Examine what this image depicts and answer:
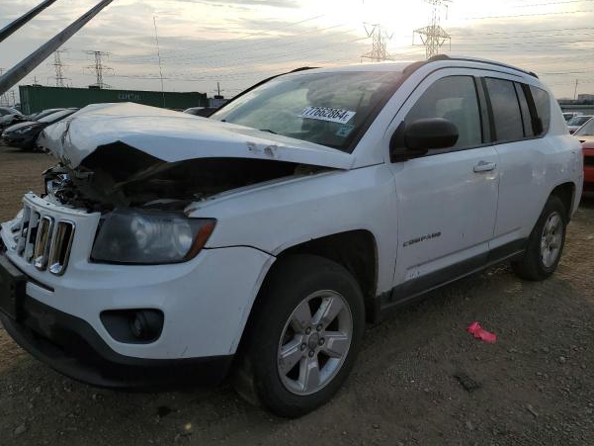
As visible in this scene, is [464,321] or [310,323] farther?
[464,321]

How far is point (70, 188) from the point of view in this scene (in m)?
2.66

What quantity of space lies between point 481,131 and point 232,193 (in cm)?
212

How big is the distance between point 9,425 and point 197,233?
4.74 feet

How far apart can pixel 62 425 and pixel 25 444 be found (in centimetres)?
18

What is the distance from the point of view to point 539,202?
13.4 feet

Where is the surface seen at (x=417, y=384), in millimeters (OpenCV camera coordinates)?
(686, 916, 2901)

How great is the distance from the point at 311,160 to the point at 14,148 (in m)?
20.5

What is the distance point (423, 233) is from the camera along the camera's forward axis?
9.68ft

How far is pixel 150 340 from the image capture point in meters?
2.03

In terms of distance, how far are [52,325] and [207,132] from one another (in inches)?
40.8

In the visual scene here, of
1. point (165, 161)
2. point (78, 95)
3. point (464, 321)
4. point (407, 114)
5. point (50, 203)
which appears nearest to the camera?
point (165, 161)

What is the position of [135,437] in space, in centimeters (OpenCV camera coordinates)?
(-76, 101, 243)

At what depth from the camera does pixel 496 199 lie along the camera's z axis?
3.52 meters

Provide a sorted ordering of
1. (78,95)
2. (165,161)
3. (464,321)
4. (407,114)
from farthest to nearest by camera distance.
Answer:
(78,95) → (464,321) → (407,114) → (165,161)

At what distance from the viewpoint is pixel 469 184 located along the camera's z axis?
3.24 metres

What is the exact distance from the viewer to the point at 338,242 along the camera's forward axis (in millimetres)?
2699

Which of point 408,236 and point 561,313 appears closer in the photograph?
point 408,236

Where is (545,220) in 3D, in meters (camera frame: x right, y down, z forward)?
(2.09, -0.03, 4.27)

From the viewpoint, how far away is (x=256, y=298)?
229 cm

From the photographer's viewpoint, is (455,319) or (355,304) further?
(455,319)

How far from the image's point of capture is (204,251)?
205cm

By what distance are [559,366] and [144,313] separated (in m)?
2.53
